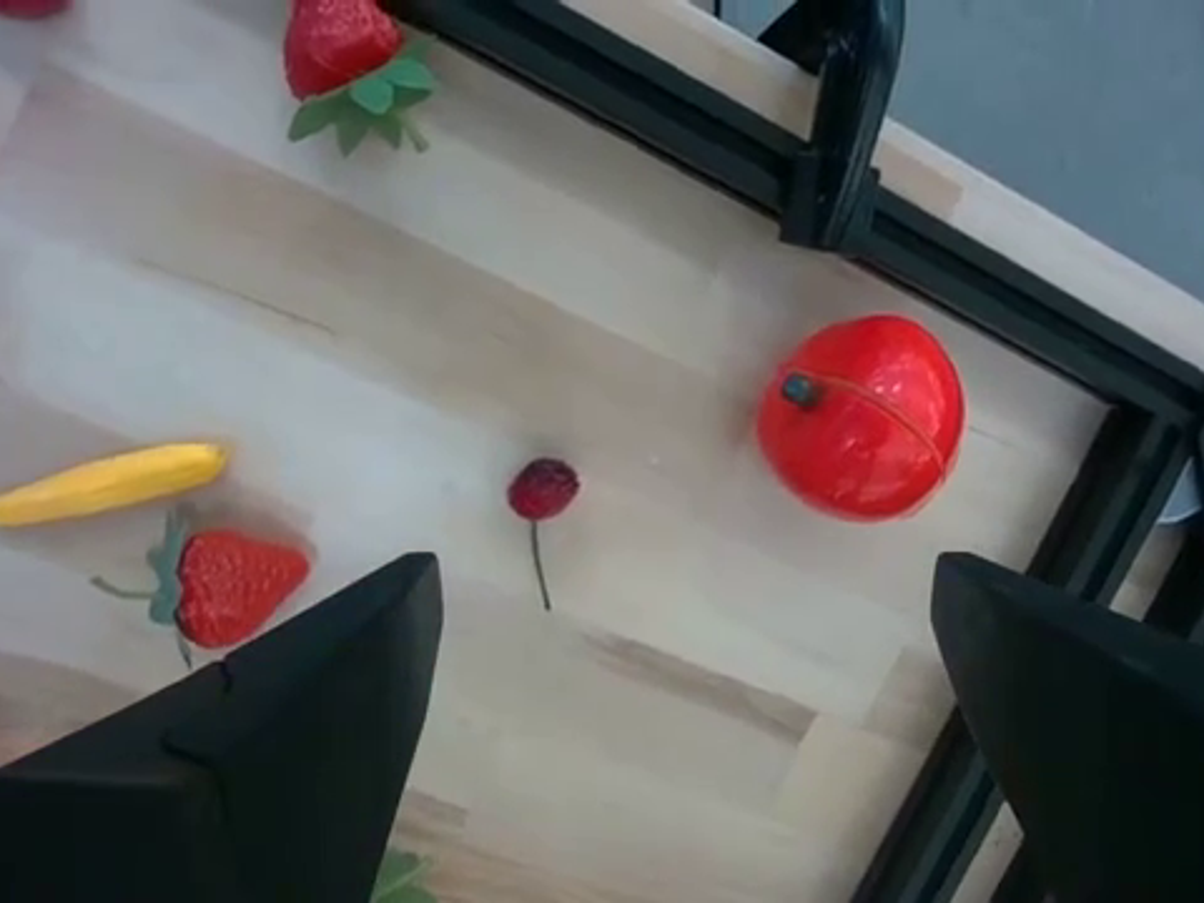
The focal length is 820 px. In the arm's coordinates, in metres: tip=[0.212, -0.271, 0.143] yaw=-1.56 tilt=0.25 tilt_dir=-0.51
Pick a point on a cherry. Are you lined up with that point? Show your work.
Cherry: at (545, 490)
Where the gripper would land: (605, 439)
Error right in the image ≈ -0.019 m
Error up in the image ≈ -0.012 m
Image right, in the arm's axes = (cos(yaw), sin(yaw)) = (cos(-1.56), sin(-1.56)) = (0.011, -1.000)
Image up, in the arm's axes = (-sin(yaw), cos(yaw)) = (1.000, 0.011)
Move = error right × image right + error up × image up = -0.019 × (0.011, -1.000) + (-0.012) × (1.000, 0.011) = (-0.012, 0.019) m
Goal = tip + move = (0.212, -0.271) + (-0.012, 0.019) = (0.200, -0.252) m
Distance to move = √((-0.012)² + 0.019²) = 0.022 m
Lined up (within 0.02 m)? 0.022 ≥ 0.02, so no
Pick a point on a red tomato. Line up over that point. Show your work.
Red tomato: at (861, 417)
Where the gripper would land: (605, 439)
Error right in the image ≈ 0.065 m
Error up in the image ≈ 0.011 m
Image right, in the arm's axes = (cos(yaw), sin(yaw)) = (cos(-1.56), sin(-1.56)) = (0.011, -1.000)
Image up, in the arm's axes = (-sin(yaw), cos(yaw)) = (1.000, 0.011)
Move = error right × image right + error up × image up = 0.065 × (0.011, -1.000) + 0.011 × (1.000, 0.011) = (0.012, -0.065) m
Goal = tip + move = (0.212, -0.271) + (0.012, -0.065) = (0.224, -0.336) m
Distance to move = √(0.012² + (-0.065)²) = 0.066 m
Lined up before moving (within 0.02 m)? 0.066 ≥ 0.02, so no
